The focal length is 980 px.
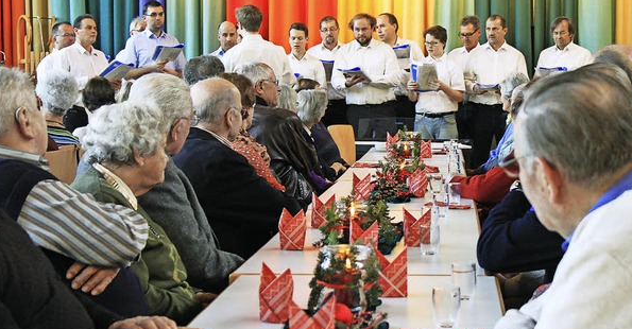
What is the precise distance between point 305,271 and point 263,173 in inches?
72.8

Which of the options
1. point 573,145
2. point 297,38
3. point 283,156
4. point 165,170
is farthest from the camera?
point 297,38

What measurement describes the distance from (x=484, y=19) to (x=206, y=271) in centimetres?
808

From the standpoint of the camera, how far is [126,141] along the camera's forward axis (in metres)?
2.94

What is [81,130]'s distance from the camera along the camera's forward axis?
5092 millimetres

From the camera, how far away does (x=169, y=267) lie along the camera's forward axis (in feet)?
10.2

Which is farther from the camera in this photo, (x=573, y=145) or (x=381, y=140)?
(x=381, y=140)

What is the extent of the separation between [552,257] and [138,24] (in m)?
8.09

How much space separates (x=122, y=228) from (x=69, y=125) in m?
6.07

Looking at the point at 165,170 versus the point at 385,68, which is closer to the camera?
the point at 165,170

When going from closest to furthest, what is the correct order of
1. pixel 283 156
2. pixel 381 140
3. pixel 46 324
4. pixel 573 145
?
pixel 573 145
pixel 46 324
pixel 283 156
pixel 381 140

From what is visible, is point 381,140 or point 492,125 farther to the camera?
point 492,125

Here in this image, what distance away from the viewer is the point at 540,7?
10958 mm

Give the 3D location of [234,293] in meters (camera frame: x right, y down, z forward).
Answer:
(-0.23, 0.36, 2.78)

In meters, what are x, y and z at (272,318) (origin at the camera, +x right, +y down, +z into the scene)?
(-0.11, 0.39, 2.45)

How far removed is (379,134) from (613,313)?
712cm

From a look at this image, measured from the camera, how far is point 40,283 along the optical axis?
2188mm

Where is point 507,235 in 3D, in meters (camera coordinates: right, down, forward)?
(0.58, 0.22, 3.01)

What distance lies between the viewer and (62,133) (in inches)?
247

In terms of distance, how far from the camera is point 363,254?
2377mm

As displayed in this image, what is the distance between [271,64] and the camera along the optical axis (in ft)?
29.4

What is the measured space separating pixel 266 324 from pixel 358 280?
0.31 meters

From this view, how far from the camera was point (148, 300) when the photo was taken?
297 cm
